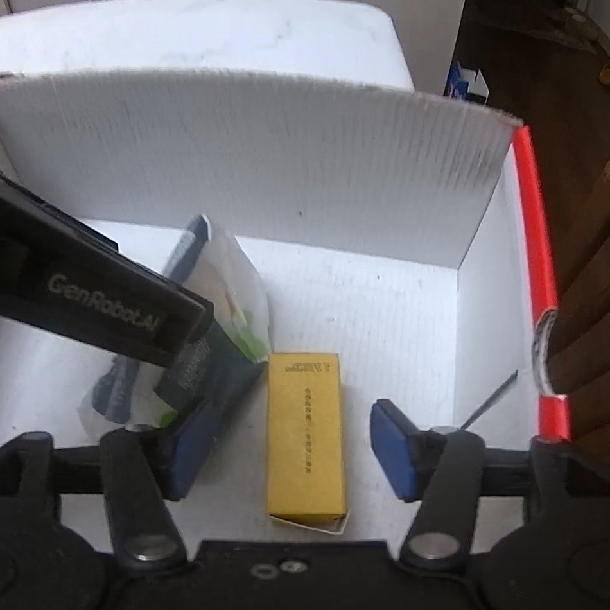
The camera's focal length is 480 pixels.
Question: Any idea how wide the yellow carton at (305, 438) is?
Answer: 3 cm

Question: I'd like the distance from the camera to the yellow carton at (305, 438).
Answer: 18 cm

